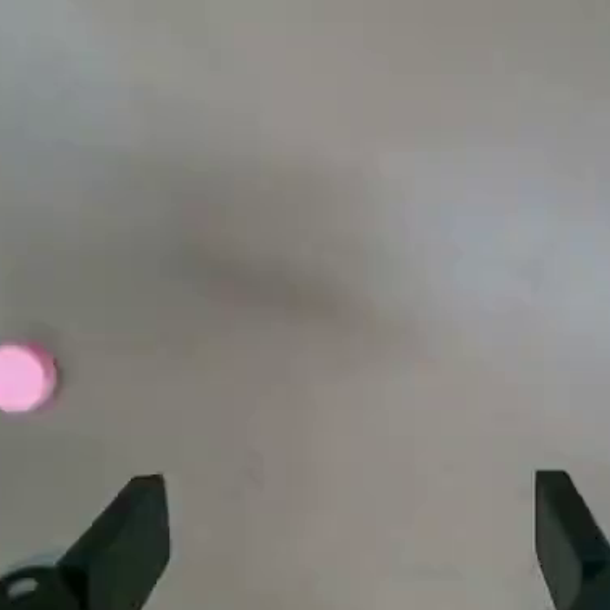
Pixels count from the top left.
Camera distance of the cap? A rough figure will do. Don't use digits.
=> thirty-seven centimetres
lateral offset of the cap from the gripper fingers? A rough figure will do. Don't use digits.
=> twenty-two centimetres to the left
